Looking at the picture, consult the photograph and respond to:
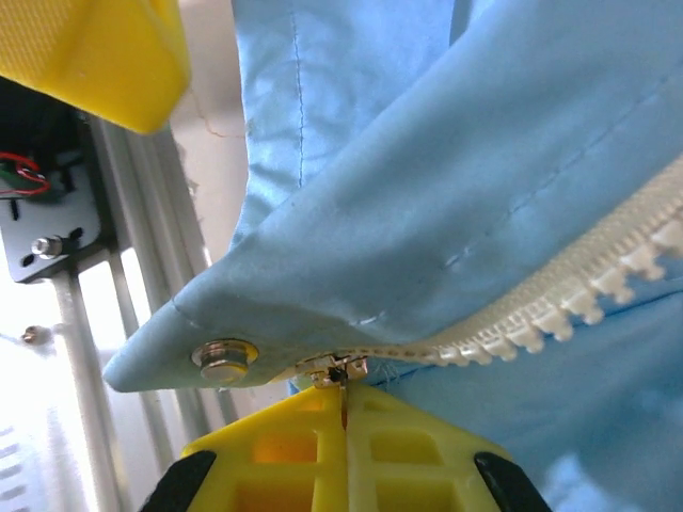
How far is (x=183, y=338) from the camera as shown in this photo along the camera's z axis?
0.216 ft

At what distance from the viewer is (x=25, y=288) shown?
24.4 centimetres

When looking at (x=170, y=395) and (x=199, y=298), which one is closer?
(x=199, y=298)

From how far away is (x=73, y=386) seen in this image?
0.224 meters

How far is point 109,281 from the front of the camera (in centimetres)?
22.9

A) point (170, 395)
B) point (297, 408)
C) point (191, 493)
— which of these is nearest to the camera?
point (191, 493)

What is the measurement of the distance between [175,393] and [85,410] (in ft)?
0.184

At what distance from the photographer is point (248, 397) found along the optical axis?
0.195 m

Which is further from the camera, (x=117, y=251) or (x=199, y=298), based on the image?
(x=117, y=251)

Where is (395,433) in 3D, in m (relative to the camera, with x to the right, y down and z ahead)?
(0.010, 0.031, 0.072)

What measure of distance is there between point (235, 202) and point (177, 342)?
155 mm

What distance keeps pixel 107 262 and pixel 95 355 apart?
5.0 centimetres

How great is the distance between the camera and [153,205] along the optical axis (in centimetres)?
22.9

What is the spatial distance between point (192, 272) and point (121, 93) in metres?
0.148

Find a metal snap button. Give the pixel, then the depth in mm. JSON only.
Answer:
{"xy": [222, 357], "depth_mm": 68}

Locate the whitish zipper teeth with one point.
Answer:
[566, 309]

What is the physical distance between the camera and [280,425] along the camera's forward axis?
0.073 metres

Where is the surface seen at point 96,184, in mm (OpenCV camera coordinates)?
(-138, -41, 237)

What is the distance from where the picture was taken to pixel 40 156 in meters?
0.244
